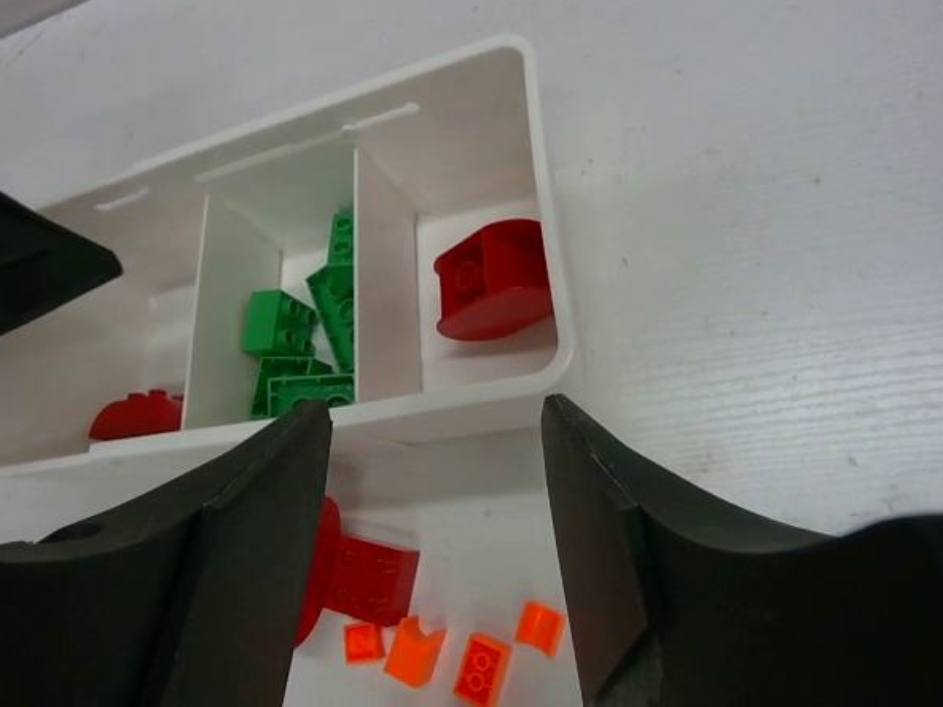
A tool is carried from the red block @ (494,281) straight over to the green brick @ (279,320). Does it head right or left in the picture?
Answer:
left
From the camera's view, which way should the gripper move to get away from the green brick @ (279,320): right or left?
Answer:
right
